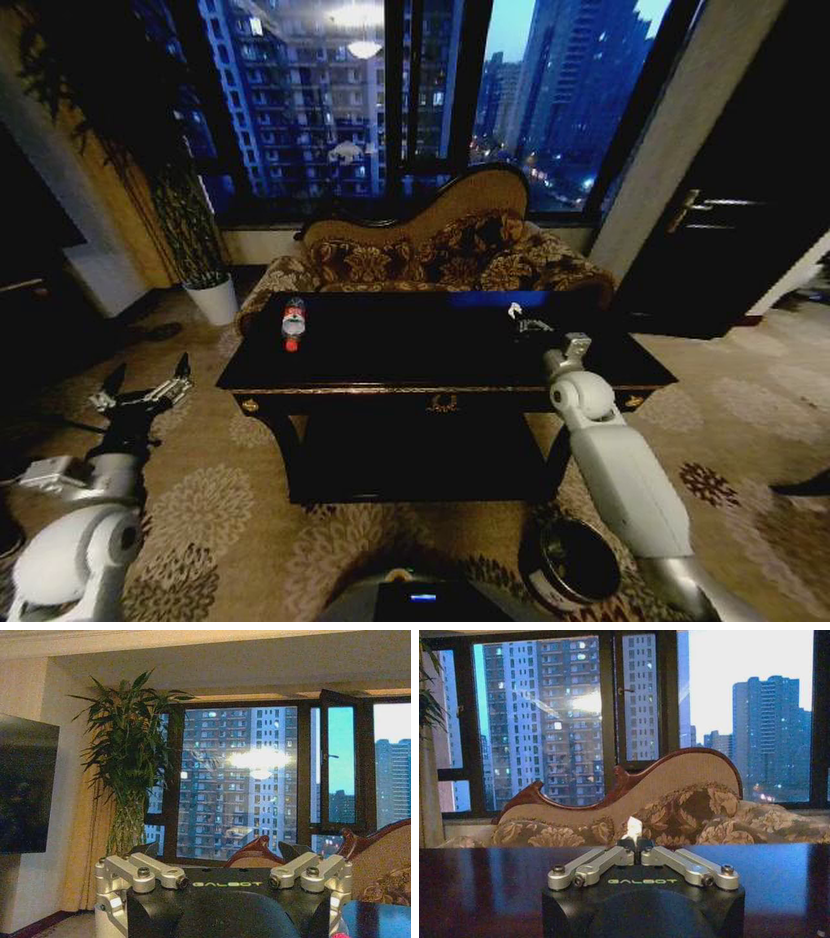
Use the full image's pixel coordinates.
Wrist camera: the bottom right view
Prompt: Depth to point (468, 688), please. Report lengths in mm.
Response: 2380 mm

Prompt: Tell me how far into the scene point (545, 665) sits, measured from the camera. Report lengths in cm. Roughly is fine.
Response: 236 cm

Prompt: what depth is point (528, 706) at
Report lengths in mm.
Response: 2405 mm

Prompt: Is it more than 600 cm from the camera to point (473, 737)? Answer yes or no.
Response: No

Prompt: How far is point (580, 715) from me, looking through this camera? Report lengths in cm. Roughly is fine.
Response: 240 cm

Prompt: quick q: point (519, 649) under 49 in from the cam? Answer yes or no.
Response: No

